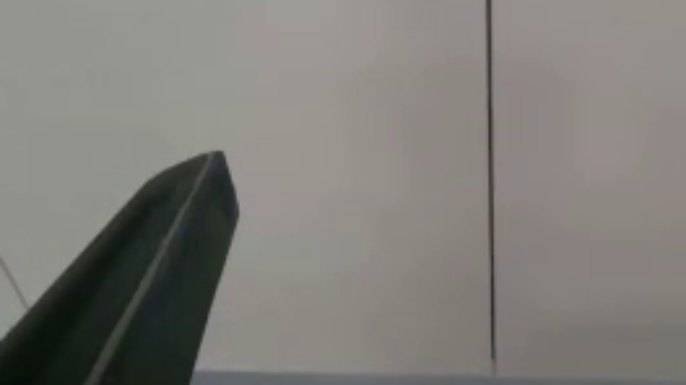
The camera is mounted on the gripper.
**Depth estimate for the cabinet doors located at x=487, y=74, please. Give it in cm. Digits only.**
53.8

**distance from camera to the point at x=679, y=295 in cm? Digits only.**
64.1

**What's the distance to the point at x=266, y=107 from the camera position in cm? Digits only.**
57.7

**ok so the point at x=430, y=370 and the point at x=487, y=42, which one is further away from the camera in this shot**
point at x=430, y=370

**The point at x=206, y=24 vs the point at x=552, y=251: is the first one farther from the camera? Write 1 for yes and 0 for no.**
0

